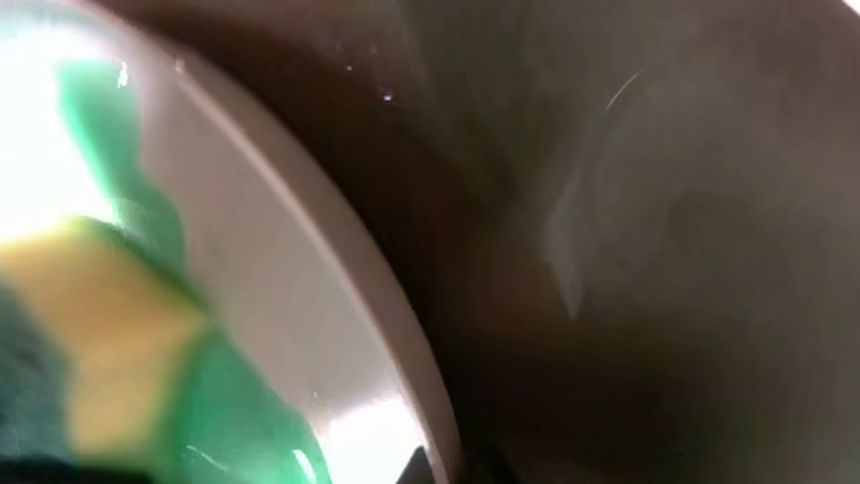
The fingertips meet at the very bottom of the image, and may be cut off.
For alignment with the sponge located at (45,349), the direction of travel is left.
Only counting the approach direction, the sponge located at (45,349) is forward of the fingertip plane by 2.0 cm.
